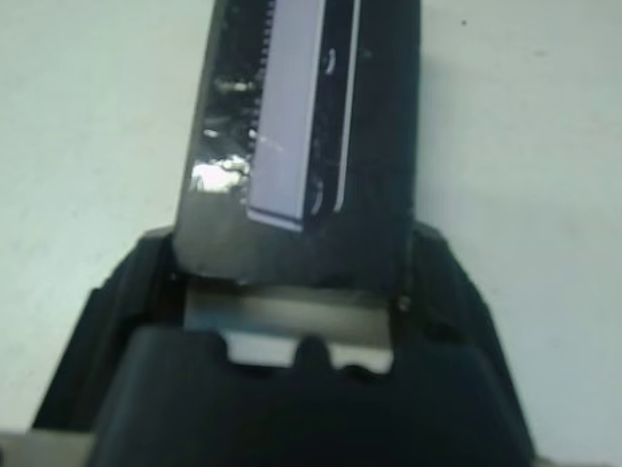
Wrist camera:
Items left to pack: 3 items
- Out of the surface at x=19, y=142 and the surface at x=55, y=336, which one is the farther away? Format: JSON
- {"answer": "surface at x=19, y=142"}
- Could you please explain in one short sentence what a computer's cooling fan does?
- It moves air through the computer to carry heat away from its parts.
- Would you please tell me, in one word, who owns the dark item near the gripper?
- Unknown
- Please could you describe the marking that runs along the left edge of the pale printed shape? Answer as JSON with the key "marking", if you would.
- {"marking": "a row of small, evenly spaced dark notches or ticks"}
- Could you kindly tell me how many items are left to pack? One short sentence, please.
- There are 3 items left to pack.
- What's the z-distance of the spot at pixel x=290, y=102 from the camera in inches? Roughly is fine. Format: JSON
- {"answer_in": 4}
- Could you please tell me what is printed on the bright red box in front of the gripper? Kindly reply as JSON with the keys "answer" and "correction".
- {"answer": "a picture of a long, pale lilac-grey object", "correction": "the box is black, not bright red"}
